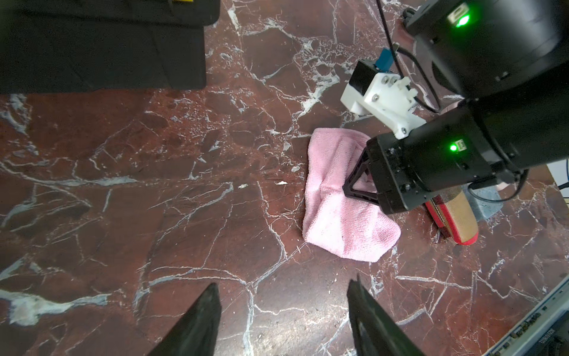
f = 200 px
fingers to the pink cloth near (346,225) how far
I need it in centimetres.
18.8
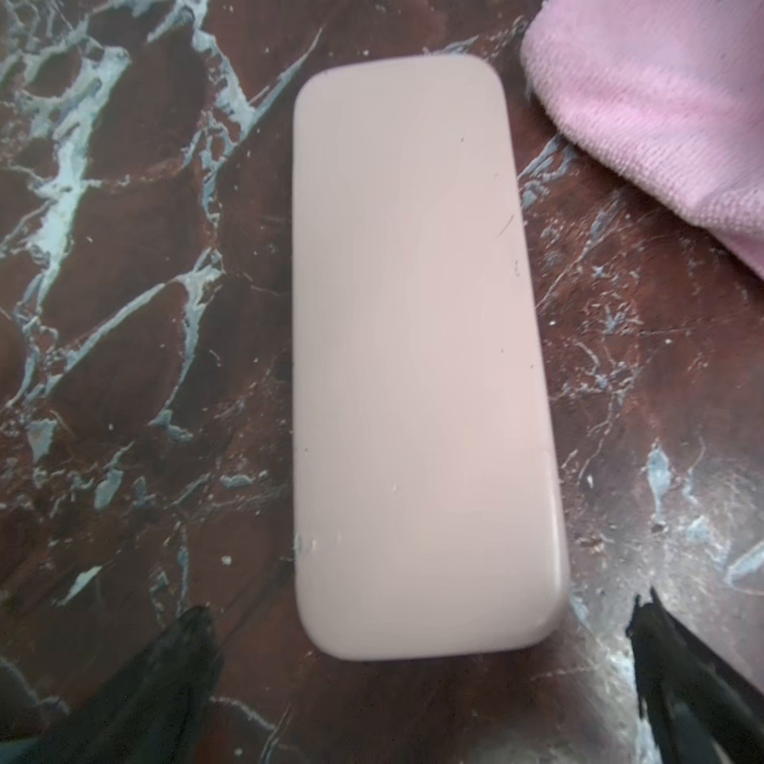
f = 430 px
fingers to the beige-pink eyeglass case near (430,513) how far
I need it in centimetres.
2.2
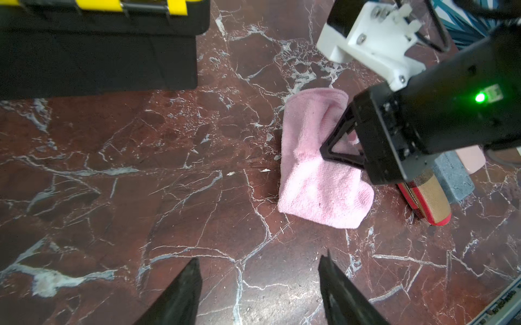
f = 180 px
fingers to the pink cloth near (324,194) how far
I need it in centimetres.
15.9
